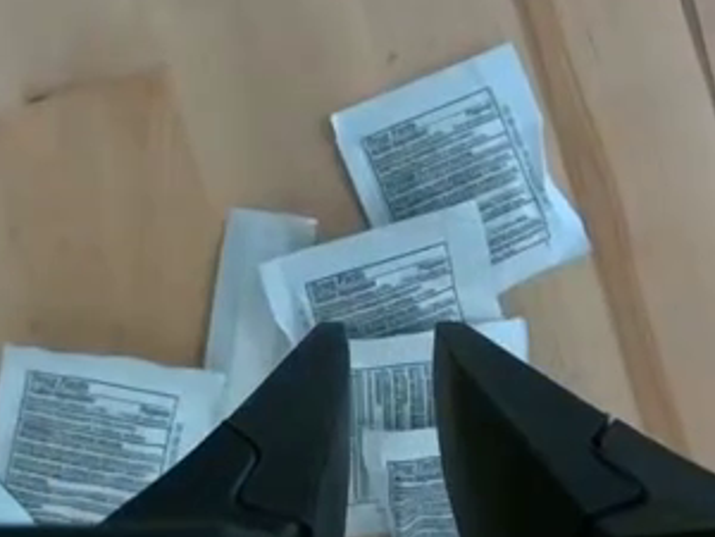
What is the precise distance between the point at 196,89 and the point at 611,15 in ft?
0.346

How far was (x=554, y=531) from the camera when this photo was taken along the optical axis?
0.228 feet

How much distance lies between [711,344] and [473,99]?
8.8cm

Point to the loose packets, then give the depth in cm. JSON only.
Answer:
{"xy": [415, 285], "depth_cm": 18.6}

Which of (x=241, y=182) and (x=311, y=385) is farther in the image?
(x=241, y=182)

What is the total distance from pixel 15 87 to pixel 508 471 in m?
0.148

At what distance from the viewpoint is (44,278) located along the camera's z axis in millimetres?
178

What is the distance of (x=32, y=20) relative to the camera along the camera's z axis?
0.176 metres

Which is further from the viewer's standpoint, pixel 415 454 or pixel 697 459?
pixel 697 459

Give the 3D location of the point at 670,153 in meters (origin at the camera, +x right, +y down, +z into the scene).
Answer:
(0.080, -0.029, 0.200)

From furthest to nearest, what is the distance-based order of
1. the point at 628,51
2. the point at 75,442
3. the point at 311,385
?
the point at 628,51, the point at 75,442, the point at 311,385

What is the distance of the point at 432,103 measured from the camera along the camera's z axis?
189mm

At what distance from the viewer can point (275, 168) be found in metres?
0.185

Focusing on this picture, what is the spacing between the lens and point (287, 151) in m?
0.185

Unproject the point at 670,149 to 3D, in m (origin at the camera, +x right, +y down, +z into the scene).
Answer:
(0.080, -0.031, 0.200)

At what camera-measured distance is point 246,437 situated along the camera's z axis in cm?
7.2

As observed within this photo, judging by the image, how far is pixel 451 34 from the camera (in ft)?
0.626

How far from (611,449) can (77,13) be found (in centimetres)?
15.7
